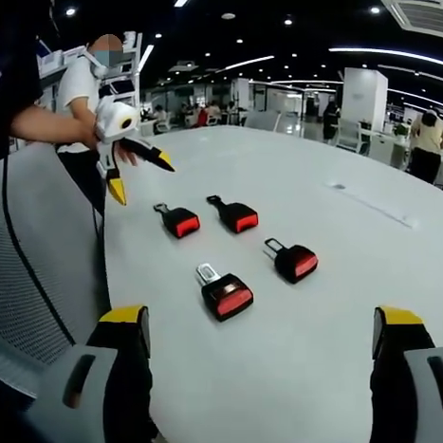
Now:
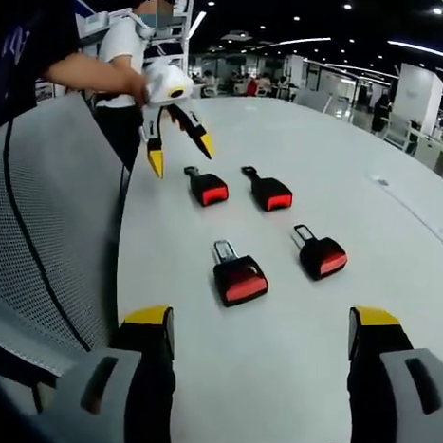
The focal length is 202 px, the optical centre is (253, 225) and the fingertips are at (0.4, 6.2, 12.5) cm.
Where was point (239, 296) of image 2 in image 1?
[229, 310]
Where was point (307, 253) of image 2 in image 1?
[281, 262]
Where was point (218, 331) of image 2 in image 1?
[215, 345]
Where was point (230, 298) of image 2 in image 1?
[221, 312]
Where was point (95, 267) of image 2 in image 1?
[87, 314]
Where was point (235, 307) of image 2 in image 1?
[228, 321]
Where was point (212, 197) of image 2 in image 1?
[185, 229]
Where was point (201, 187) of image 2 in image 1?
[173, 221]
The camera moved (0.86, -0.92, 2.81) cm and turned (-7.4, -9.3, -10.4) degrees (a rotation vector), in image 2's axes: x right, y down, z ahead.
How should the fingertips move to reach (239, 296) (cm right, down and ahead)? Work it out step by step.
Same point in image 1: (229, 310)
Lens distortion: too large to triangulate
Estimated depth ≈ 19.8 cm
Right of the camera ≈ -1.4 cm
Down from the camera ≈ 7.4 cm
Offset = (right, down, depth) - fingertips = (-1.4, 7.4, 19.8) - (0.4, 6.2, 12.5) = (-1.8, 1.2, 7.3) cm
Between the fingers? no
